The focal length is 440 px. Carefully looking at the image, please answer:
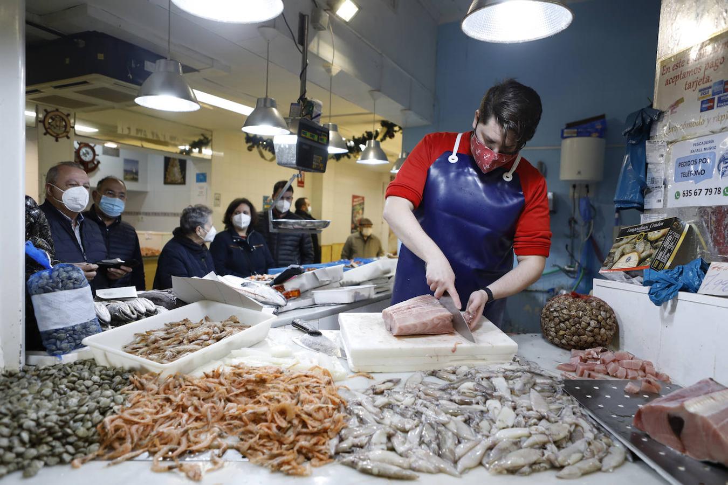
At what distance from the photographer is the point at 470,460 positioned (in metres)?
1.14

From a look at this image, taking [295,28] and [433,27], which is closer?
[295,28]

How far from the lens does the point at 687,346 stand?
1.86m

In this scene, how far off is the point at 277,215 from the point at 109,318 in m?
3.81

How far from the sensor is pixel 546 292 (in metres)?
5.92

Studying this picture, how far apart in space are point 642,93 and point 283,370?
5806 millimetres

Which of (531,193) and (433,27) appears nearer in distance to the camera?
(531,193)

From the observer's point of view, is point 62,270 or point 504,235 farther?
point 504,235

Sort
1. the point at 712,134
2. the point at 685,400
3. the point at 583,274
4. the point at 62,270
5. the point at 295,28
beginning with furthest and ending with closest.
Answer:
the point at 583,274, the point at 295,28, the point at 712,134, the point at 62,270, the point at 685,400

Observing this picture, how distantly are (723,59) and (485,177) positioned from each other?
4.24 feet

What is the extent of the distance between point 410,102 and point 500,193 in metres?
4.18

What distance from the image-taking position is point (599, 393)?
4.99ft

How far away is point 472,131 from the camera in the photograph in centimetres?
243

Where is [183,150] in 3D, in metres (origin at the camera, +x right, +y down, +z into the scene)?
(-3.61, -1.85, 8.70)

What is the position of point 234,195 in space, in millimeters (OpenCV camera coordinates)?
(-2876, -1051, 9703)

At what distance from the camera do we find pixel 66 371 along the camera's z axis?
4.52ft

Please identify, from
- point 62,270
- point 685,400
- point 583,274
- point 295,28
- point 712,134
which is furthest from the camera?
point 583,274

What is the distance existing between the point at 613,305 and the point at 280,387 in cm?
185

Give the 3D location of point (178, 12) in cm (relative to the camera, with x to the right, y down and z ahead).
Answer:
(-154, -191, 361)

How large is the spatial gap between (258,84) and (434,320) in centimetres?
505

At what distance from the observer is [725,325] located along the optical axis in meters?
1.70

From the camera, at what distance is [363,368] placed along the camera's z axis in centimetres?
174

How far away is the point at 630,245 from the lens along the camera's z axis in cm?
235
